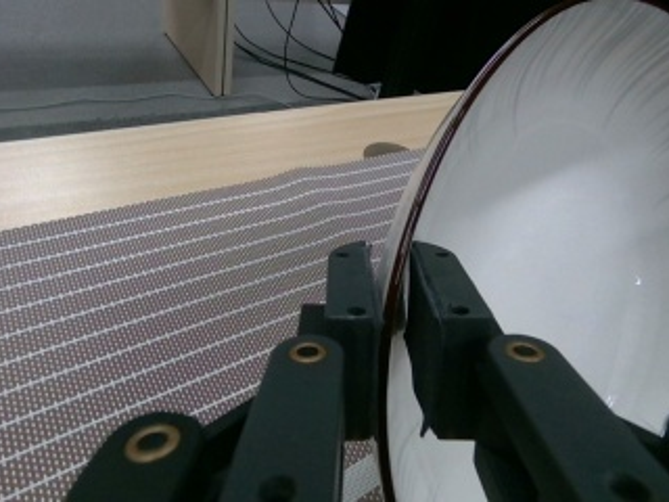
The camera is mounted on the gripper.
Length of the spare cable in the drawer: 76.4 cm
(1) What depth does the camera see the spot at (636,78) at?
Solution: 14.5cm
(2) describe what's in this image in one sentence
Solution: A dark gripper is holding a white dish by its dark-coloured rim, above a woven mat on a light wood surface.
(3) The spot at (649,88) — depth?
Solution: 15.0cm
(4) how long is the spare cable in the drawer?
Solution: 76.4 cm
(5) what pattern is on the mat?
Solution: thin white stripes
(6) Which of the placemat at pixel (120,304) and the plate at pixel (580,241) is at the front, depth-wise?
Solution: The plate
(7) how far between the plate at pixel (580,241) and the placemat at pixel (120,304)
Solution: 19.7cm
